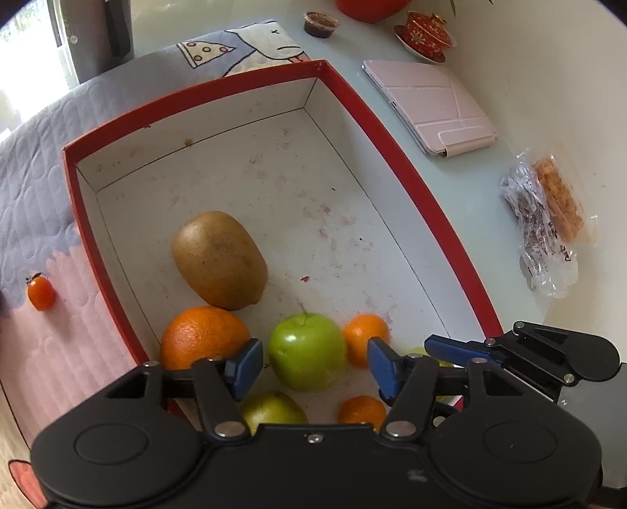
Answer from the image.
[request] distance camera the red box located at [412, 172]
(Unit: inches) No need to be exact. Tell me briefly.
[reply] Maybe 8 inches.
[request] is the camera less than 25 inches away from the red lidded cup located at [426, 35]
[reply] yes
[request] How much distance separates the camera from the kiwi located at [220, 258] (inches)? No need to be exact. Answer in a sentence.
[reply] It's about 6 inches away.
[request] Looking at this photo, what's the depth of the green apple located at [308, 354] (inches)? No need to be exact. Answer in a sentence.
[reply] It's about 6 inches away.
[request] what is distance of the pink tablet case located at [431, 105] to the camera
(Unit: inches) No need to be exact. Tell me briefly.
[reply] Maybe 14 inches.
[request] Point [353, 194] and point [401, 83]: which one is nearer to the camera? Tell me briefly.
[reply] point [353, 194]
